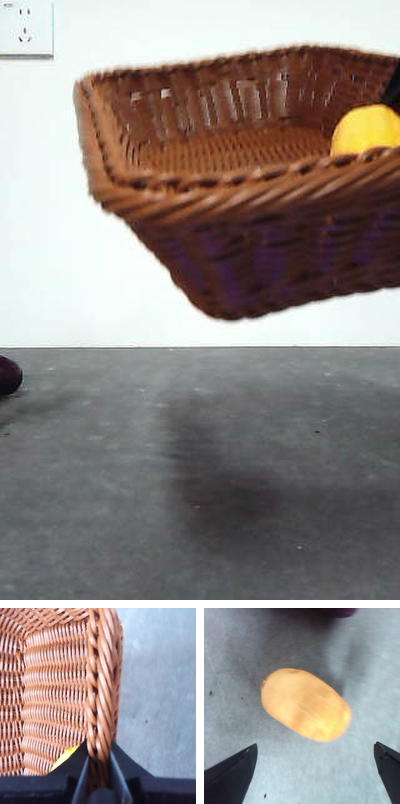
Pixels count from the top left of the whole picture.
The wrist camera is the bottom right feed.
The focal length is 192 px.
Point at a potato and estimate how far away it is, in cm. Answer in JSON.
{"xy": [305, 704], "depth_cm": 16.8}
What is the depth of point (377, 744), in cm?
12.6
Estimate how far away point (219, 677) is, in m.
0.194
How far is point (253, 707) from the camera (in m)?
0.207
